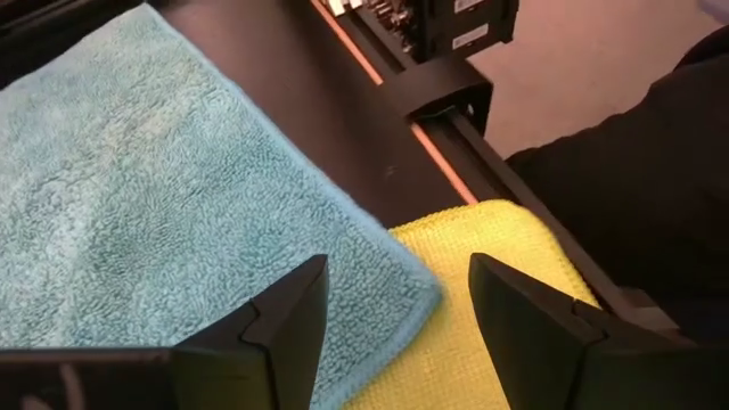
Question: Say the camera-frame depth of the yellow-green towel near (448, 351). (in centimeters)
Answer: Somewhere near 10.8cm.

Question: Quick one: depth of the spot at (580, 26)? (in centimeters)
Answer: I'd say 131.6cm.

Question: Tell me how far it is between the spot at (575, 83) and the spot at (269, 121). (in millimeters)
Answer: I'd say 1308mm.

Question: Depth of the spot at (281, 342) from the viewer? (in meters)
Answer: Depth: 0.065m.

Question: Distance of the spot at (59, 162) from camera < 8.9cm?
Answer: no

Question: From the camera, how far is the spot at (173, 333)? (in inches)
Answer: Approximately 5.0in.

